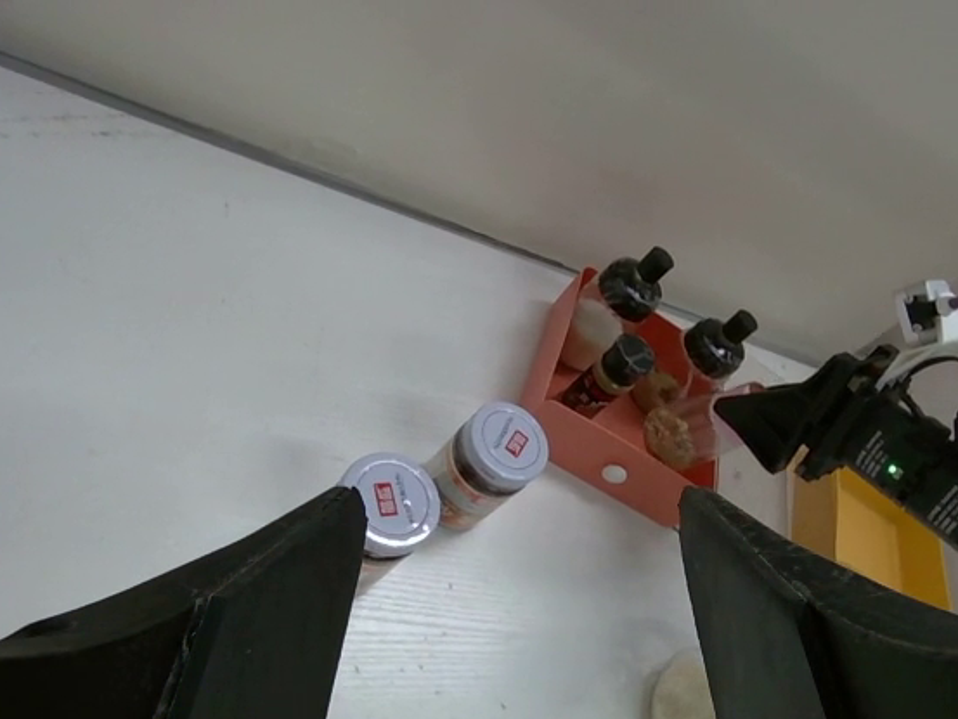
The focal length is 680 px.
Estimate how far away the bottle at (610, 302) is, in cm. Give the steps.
Actual size ≈ 5.7 cm
Edge pixels: (592, 281), (633, 328)
Size in pixels = √((633 - 592)² + (328 - 281)²) = 62 px
Depth = focal length × actual size / size in pixels = 680 × 5.7 / 62 = 62.5 cm
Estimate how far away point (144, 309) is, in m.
0.461
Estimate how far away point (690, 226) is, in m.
0.736
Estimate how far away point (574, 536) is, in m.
0.574
